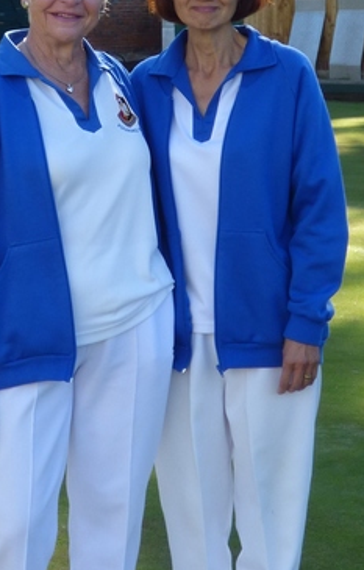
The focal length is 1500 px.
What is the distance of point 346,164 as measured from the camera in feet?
40.4

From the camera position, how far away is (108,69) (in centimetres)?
284

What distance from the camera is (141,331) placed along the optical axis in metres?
2.77

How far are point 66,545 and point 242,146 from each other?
64.4 inches

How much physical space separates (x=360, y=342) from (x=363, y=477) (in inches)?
66.9

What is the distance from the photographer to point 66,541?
4095 millimetres

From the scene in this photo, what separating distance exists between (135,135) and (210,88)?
0.22 m

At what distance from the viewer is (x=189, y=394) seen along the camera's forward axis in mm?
2937

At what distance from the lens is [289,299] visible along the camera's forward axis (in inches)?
114

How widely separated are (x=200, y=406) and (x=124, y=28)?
24642 millimetres

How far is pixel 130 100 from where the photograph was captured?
9.43ft

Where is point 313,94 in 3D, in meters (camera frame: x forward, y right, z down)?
(2.89, 0.25, -0.37)

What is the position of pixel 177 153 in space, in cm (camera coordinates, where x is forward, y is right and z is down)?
(287, -1, -25)

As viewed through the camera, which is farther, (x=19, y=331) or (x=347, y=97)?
(x=347, y=97)

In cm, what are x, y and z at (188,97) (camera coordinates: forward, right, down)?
(289, 1, -36)

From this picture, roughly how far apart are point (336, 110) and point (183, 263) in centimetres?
1619

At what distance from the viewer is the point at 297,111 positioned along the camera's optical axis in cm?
286

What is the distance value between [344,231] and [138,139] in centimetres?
45

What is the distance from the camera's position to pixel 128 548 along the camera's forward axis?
2.88 metres
